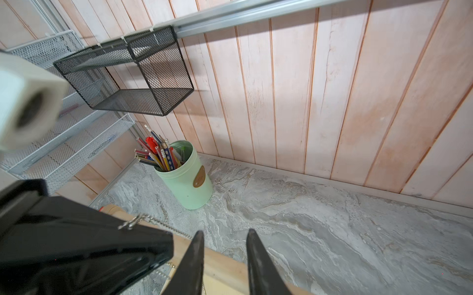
The approach depth from the fingertips to the mint-green pen cup is about 10.2 inches.
Measured sideways from the fingers, the position of the mint-green pen cup is 3.8 inches to the left.
